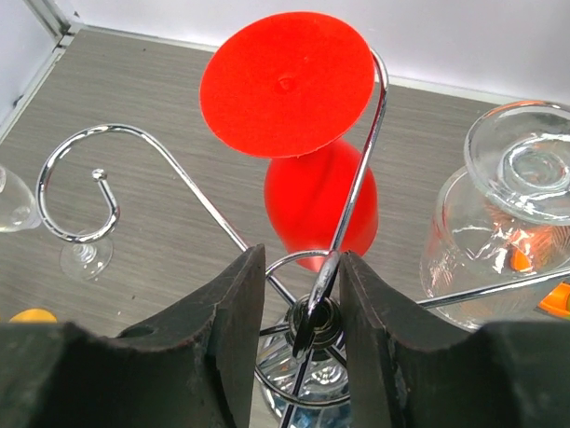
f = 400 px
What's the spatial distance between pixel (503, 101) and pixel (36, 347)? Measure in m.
0.646 metres
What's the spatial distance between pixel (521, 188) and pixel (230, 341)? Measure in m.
0.120 metres
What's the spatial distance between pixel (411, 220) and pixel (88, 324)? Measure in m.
0.411 metres
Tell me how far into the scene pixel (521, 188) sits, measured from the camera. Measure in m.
0.143 metres
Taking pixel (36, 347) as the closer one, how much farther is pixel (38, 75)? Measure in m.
0.665 metres
